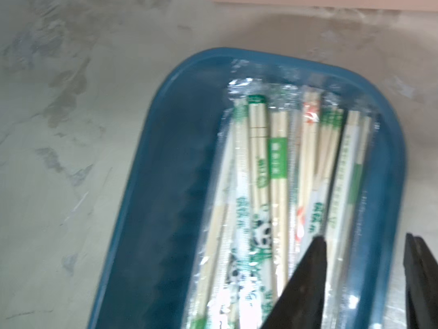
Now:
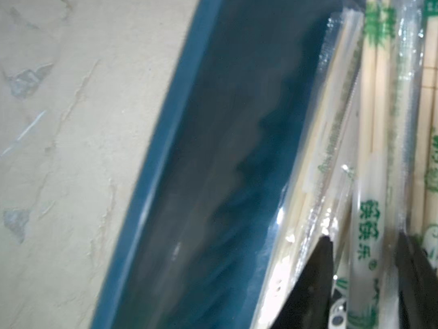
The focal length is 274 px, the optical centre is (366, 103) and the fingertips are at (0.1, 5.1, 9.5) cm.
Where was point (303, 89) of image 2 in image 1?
[214, 151]
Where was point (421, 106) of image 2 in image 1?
[251, 147]
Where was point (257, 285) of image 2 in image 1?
[196, 271]
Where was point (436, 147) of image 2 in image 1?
[260, 165]
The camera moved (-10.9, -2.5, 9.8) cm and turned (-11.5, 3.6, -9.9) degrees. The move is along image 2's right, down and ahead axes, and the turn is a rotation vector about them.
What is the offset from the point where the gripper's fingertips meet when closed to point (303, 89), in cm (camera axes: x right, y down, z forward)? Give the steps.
Same point in image 1: (214, 151)
Lens distortion: small
Without the rotation = (214, 151) rotated by (11.5, -3.6, 9.9) degrees = (190, 67)
Shift in x = 190 − 303 = -113 px
Pixels from centre = 190 − 366 = -176 px
Depth = (focal length × move right − pixels from centre × move ahead) ÷ shift = (274 × (-10.9) − (-176) × 9.8) ÷ (-113) = (-2986.6 − (-1724.8)) ÷ (-113) = -1261.8 ÷ (-113) = 11.2 cm
Right of the camera = (x − centre x) × depth ÷ focal length = (303 − 366) × 11.2 ÷ 274 = -2.6 cm
Down from the camera = (y − centre y) × depth ÷ focal length = (89 − 103) × 11.2 ÷ 274 = -0.6 cm
From the fingertips = (right, down, depth) − fingertips = (-2.6, -0.6, 11.2) − (0.1, 5.1, 9.5) = (-2.7, -5.7, 1.7) cm
Between the fingers? no
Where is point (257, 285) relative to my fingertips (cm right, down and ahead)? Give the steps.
Same point in image 1: (196, 271)
Lens distortion: small
Without the rotation = (196, 271) rotated by (11.5, -3.6, 9.9) degrees = (166, 178)
Shift in y = 178 − 285 = -107 px
Pixels from centre = 178 − 103 = 75 px
Depth = (focal length × move down − pixels from centre × move ahead) ÷ shift = (274 × (-2.5) − 75 × 9.8) ÷ (-107) = (-685 − 735) ÷ (-107) = -1420 ÷ (-107) = 13.3 cm
Right of the camera ≈ -5.3 cm
Down from the camera ≈ 8.3 cm
From the fingertips = (right, down, depth) − fingertips = (-5.3, 8.3, 13.3) − (0.1, 5.1, 9.5) = (-5.4, 3.2, 3.8) cm
Between the fingers? no
